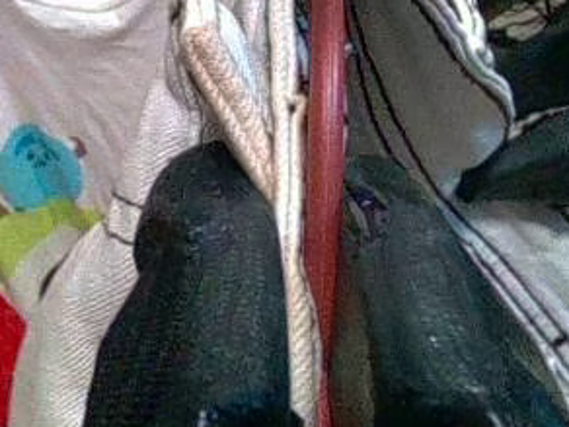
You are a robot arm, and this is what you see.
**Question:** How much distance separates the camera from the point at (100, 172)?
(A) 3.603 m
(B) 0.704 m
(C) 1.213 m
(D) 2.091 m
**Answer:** B

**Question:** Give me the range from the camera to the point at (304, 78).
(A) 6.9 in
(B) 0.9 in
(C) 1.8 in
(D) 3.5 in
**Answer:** D

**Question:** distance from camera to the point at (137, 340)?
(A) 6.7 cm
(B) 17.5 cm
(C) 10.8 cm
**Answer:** A

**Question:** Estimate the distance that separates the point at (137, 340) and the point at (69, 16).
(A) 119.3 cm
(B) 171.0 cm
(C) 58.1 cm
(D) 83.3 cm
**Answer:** C

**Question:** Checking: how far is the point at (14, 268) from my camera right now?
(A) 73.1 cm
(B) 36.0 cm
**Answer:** A

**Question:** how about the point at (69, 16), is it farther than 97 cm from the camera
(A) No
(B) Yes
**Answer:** A

